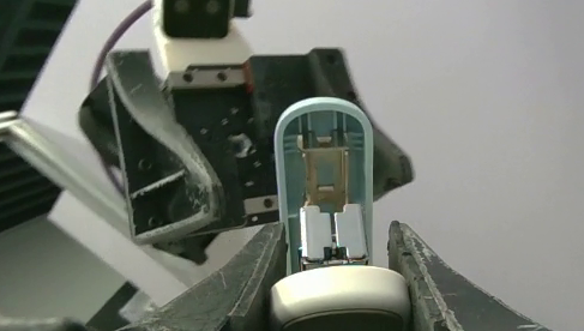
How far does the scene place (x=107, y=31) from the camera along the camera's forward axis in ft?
2.578

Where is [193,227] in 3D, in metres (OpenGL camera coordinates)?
(-0.042, -0.027, -0.229)

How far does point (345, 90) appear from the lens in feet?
1.028

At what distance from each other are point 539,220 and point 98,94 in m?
0.568

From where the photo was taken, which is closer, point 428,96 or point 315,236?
point 315,236

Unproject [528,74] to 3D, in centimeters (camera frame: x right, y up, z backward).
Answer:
(29.7, 11.4, -62.9)

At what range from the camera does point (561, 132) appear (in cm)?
63.4

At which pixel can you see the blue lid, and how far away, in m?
(324, 157), 0.144 m

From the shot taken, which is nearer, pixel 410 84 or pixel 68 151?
pixel 410 84

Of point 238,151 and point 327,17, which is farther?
point 327,17

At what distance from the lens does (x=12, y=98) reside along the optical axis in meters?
2.866

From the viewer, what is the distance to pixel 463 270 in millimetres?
722

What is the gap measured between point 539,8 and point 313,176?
1.903ft

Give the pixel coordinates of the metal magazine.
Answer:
[332, 236]

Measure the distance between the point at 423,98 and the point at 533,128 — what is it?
0.477 feet

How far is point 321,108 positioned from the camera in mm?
145

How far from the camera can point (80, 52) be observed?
2.649ft

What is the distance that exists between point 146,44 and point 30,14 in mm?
2185

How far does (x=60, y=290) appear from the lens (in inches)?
127.44
